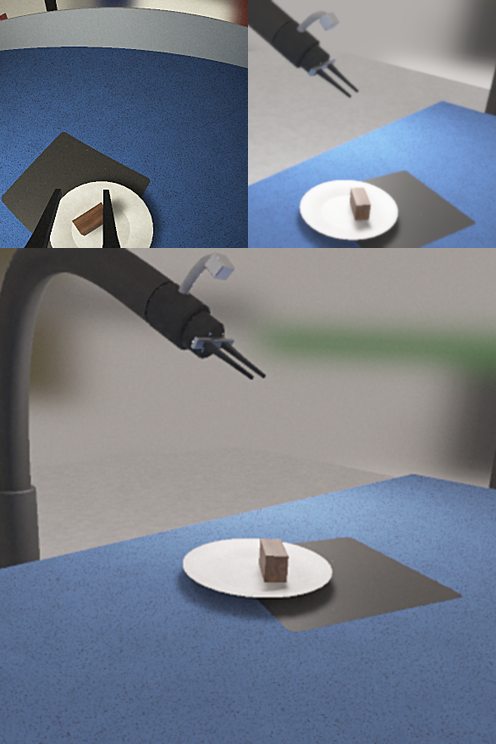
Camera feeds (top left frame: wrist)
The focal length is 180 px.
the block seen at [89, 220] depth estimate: 0.319 m
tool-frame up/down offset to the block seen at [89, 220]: down 0.203 m
